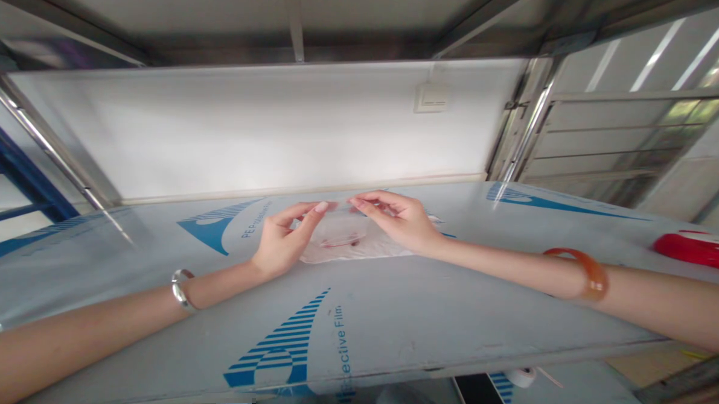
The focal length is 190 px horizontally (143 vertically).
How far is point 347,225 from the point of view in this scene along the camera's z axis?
0.348 m

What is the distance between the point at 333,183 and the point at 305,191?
9.6 cm

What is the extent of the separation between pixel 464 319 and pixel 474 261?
7.1 cm

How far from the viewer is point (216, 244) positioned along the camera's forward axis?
0.929ft

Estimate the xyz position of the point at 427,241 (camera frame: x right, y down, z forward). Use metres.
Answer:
(0.072, 0.056, 0.221)

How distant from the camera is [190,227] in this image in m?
0.337

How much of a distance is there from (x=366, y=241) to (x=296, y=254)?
4.91 inches

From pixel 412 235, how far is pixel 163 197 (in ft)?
2.242

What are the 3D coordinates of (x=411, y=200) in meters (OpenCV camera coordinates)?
(0.057, -0.003, 0.231)

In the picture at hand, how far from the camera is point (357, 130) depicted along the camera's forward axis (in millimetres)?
583

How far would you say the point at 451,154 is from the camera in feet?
2.253

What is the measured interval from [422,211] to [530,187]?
55.1cm

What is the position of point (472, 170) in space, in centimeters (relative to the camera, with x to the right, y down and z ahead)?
(38.5, -14.4, 72.9)

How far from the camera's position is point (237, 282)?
0.590 ft

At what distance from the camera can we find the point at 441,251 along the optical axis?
0.219m

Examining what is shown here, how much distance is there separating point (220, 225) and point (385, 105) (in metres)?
0.600

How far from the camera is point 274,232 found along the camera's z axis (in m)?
0.197

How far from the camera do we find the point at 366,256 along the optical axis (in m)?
0.263
